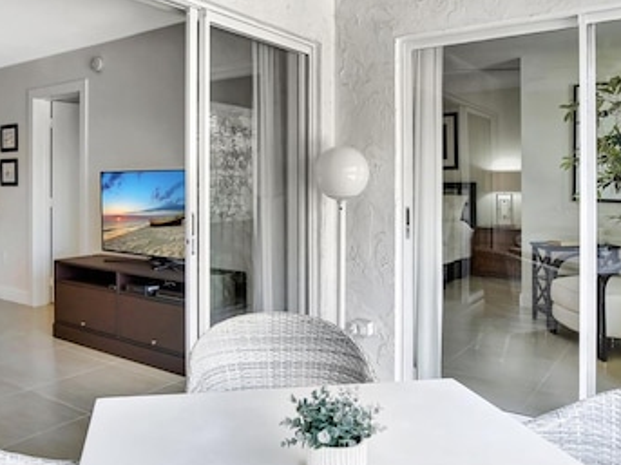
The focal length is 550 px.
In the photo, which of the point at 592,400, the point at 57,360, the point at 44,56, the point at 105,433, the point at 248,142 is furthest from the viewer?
the point at 44,56

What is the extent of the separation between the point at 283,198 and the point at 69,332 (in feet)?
7.47

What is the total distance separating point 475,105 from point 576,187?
0.71 meters

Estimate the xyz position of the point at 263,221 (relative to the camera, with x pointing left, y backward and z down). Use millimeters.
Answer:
(298, -3357, -69)

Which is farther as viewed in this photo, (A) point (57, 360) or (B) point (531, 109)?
(A) point (57, 360)

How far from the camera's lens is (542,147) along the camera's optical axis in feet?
10.3

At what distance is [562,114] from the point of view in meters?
3.09

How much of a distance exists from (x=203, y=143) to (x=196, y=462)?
1890 mm

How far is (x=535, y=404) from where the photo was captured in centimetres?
330

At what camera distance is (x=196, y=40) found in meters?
2.67

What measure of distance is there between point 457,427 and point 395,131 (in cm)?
241

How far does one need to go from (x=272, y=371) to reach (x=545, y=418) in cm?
85

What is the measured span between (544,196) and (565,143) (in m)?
0.30

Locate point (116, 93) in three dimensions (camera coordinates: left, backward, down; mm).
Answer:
(1723, -4702, -1236)

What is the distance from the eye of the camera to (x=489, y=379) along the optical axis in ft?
11.3

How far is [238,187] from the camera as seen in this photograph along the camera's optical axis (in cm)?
309

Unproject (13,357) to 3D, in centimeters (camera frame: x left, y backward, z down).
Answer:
(224, -398, 94)

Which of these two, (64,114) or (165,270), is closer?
(165,270)

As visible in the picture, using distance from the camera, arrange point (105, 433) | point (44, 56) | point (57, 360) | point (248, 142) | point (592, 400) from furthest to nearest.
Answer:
point (44, 56) > point (57, 360) > point (248, 142) > point (592, 400) > point (105, 433)

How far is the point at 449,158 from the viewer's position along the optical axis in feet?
11.2

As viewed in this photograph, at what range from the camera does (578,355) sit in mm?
3122

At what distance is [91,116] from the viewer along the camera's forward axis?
4.87 meters

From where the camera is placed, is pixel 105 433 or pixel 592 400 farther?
pixel 592 400
